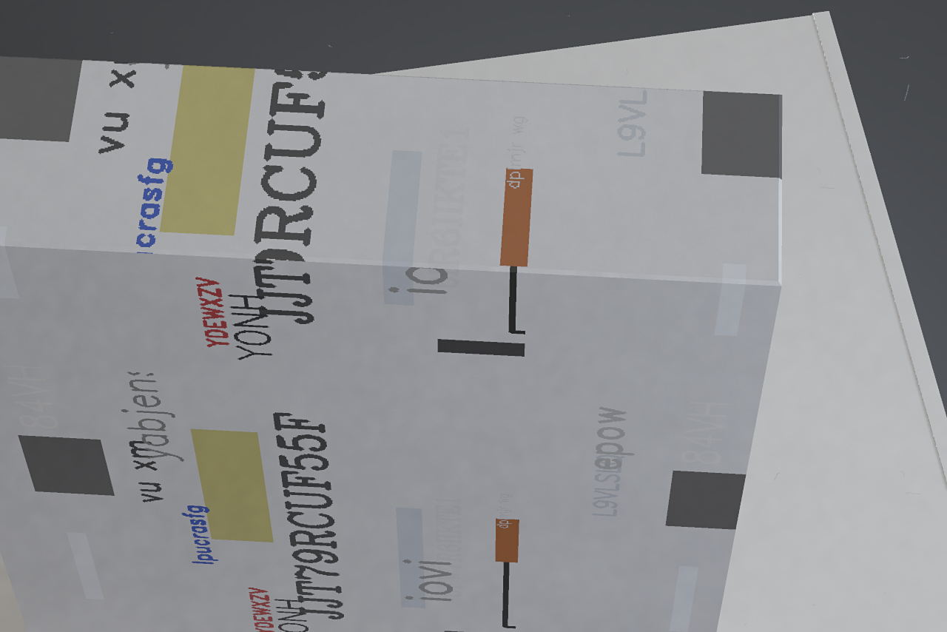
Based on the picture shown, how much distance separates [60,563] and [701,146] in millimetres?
239

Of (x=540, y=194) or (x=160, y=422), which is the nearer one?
(x=540, y=194)

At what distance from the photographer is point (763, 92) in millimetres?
986

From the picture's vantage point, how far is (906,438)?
912 mm

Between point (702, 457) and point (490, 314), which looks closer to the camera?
point (490, 314)

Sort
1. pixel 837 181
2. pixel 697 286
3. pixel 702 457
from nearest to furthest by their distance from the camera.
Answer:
pixel 697 286 → pixel 702 457 → pixel 837 181

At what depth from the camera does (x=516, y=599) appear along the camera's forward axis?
75.3 centimetres

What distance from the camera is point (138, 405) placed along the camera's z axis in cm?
66.8

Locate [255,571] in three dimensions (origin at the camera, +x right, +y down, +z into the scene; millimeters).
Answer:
(-60, 71, 748)

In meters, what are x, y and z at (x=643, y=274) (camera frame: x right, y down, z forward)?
(0.038, -0.009, 0.602)

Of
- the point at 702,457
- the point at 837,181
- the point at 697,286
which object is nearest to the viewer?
the point at 697,286

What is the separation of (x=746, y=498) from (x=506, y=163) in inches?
12.24

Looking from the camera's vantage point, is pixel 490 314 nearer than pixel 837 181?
Yes

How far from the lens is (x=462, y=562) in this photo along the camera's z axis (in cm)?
73.4

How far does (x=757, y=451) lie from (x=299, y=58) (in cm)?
59.6

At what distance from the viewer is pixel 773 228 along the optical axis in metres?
0.608

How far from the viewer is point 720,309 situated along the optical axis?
612mm

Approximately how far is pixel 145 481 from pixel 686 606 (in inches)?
6.17

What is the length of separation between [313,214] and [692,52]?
0.409 metres

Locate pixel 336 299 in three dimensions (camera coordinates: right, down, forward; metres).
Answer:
(-0.031, -0.004, 0.618)

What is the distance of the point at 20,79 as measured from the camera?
0.630 metres

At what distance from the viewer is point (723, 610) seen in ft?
2.888

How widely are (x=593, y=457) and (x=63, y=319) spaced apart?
13.8 centimetres
